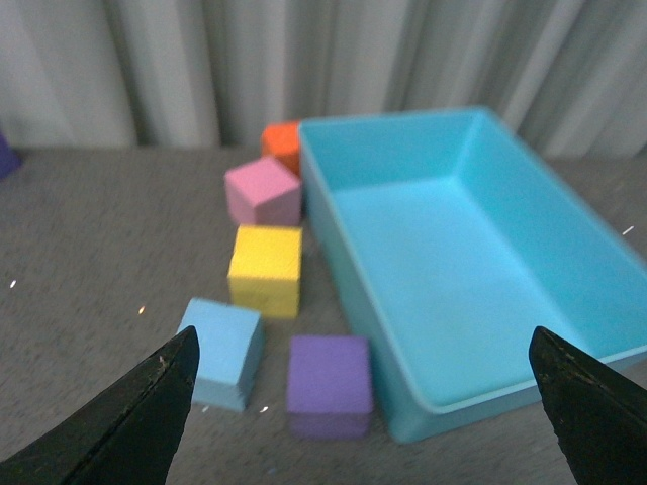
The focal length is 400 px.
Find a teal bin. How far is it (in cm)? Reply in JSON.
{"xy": [459, 247], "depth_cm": 45.7}
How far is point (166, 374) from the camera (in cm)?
8.4
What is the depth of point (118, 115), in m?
0.514
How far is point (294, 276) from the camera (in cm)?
33.4
